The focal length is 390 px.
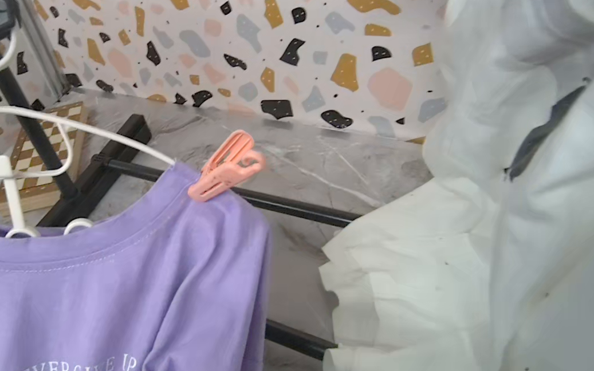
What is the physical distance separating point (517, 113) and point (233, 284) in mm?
219

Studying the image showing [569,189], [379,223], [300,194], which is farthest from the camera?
[300,194]

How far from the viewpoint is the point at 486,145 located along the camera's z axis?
34.9 cm

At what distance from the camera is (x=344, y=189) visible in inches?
21.94

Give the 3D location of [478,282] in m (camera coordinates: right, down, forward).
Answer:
(0.149, 0.081, 0.383)

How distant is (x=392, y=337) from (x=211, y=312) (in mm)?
217

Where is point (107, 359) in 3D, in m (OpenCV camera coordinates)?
(-0.121, 0.105, 0.221)

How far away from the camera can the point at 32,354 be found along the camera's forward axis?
21.0 centimetres

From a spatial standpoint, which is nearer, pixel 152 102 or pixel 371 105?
pixel 371 105

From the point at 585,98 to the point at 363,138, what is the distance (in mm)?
447

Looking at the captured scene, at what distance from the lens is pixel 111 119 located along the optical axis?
69.8cm

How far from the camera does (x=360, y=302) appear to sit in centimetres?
42.3

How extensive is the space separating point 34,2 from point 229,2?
17.44 inches

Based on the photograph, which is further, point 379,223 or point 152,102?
point 152,102

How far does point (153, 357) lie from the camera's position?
224 mm

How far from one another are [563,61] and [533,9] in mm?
32

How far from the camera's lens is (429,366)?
340 mm

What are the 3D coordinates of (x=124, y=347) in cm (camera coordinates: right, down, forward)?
(-11.2, 10.0, 22.7)

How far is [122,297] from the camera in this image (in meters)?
0.23

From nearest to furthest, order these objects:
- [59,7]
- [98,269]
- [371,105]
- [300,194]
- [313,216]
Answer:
[98,269] < [313,216] < [300,194] < [371,105] < [59,7]

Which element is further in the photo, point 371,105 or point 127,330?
point 371,105

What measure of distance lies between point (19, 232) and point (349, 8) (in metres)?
0.48

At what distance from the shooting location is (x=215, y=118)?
0.68m
